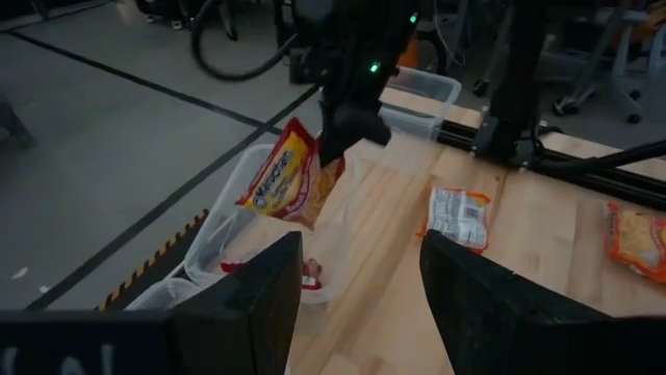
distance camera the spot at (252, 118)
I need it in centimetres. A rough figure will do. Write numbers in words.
Two hundred forty-five centimetres.
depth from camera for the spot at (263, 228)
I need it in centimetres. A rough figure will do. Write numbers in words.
Sixty centimetres.
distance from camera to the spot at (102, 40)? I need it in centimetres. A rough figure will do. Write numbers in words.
Three hundred forty centimetres.
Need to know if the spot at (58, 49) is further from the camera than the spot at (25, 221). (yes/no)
Yes.
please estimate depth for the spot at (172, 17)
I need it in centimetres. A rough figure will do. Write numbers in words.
Three hundred sixty-two centimetres.
